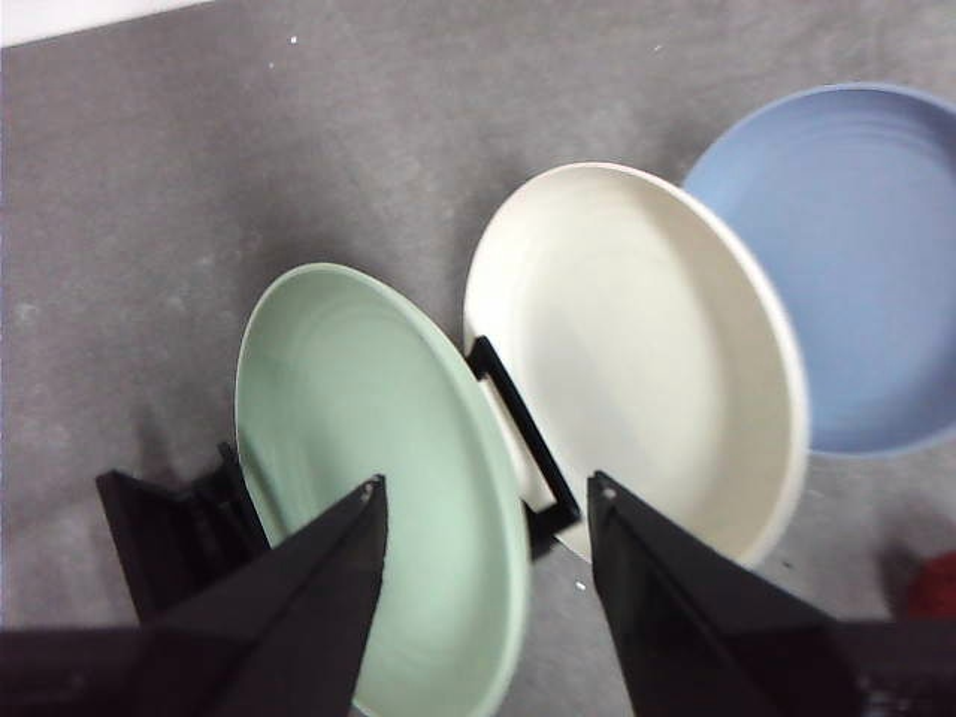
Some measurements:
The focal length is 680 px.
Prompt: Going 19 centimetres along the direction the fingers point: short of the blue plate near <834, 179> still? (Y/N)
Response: Y

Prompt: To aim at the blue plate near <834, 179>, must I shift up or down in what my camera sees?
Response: up

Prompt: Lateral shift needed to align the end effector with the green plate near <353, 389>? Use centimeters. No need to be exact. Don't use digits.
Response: left: six centimetres

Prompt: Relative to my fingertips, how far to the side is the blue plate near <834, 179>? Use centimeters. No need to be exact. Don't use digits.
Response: right: nineteen centimetres

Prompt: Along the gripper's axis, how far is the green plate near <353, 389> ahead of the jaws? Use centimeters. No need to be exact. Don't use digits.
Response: seventeen centimetres

